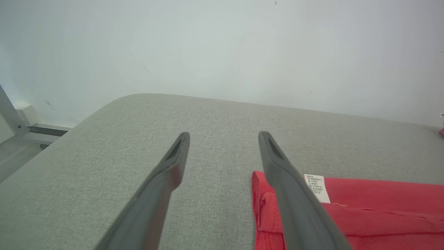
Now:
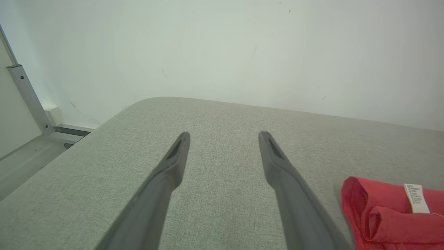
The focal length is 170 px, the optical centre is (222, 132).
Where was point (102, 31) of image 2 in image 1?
[75, 22]
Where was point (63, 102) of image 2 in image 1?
[36, 100]
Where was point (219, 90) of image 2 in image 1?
[204, 85]
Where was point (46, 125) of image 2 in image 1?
[19, 126]
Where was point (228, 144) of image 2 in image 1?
[211, 146]
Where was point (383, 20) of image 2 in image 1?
[368, 14]
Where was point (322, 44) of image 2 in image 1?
[308, 38]
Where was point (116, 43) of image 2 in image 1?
[90, 36]
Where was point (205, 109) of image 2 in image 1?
[188, 107]
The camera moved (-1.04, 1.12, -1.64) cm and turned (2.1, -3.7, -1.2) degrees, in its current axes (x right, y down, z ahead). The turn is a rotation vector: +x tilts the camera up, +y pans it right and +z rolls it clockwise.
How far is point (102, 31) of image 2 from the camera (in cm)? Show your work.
Match in image 1: (75, 22)
Lens distortion: too large to triangulate
Depth by eye ≈ 58.2 cm
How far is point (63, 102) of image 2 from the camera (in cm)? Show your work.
Match in image 1: (36, 100)
Lens distortion: too large to triangulate
Depth by eye ≈ 76.0 cm
